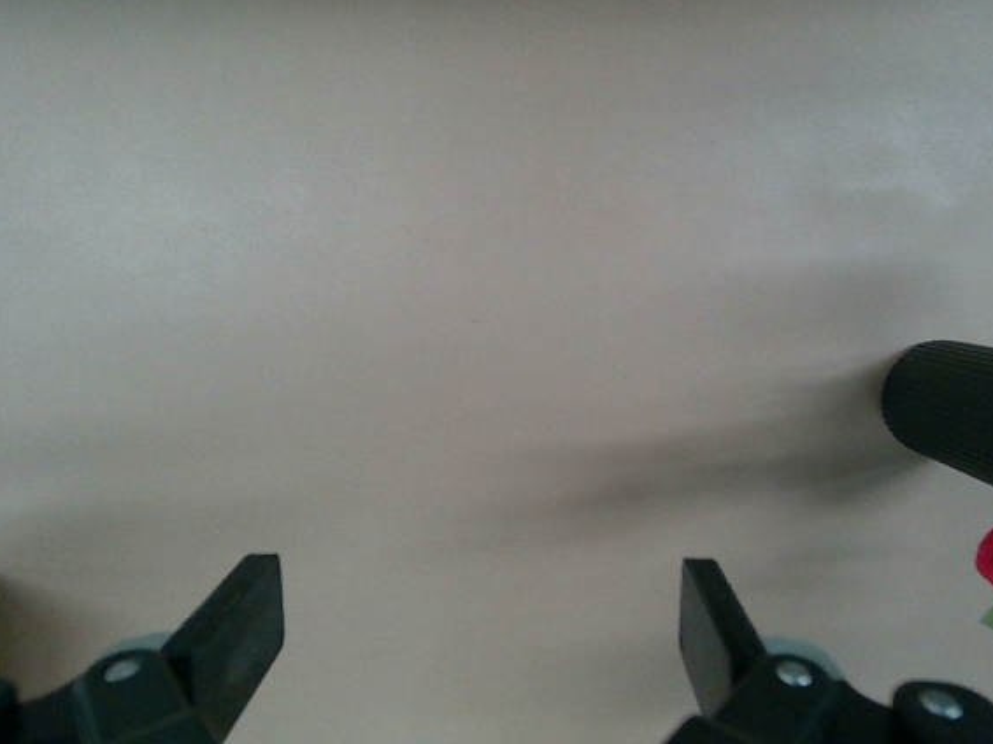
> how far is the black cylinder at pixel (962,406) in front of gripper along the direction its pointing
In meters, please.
0.294 m.
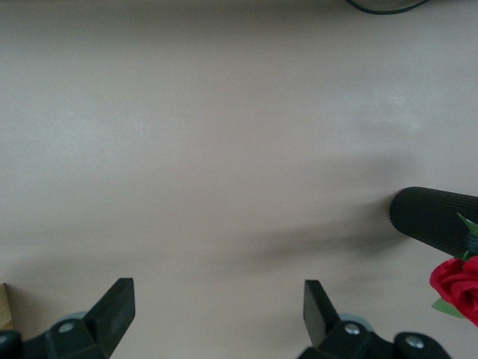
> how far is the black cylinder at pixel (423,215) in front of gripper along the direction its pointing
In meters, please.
0.294 m.
